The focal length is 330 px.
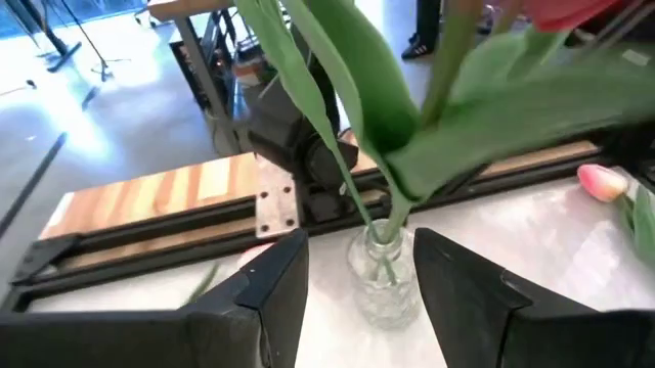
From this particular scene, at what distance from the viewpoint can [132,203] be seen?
47.0 centimetres

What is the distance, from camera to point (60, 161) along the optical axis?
7.000ft

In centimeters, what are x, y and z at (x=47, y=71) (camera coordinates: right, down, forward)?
(-279.5, -114.7, 323.5)

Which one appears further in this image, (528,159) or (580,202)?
(528,159)

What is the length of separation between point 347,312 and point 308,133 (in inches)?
6.83

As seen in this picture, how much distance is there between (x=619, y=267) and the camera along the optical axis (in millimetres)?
306

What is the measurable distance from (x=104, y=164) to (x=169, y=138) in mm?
407

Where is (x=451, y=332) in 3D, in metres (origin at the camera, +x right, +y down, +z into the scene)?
(0.029, 0.035, 0.080)

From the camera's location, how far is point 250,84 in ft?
6.107

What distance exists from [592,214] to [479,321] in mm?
374

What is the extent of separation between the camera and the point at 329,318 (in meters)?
0.317

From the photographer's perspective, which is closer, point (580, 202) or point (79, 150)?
point (580, 202)

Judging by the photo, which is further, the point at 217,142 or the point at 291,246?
the point at 217,142

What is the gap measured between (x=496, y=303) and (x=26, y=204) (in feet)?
8.268

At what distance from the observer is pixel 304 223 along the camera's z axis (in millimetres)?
382

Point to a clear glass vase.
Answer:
(384, 276)

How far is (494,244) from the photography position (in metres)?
0.343

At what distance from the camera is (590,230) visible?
337 millimetres
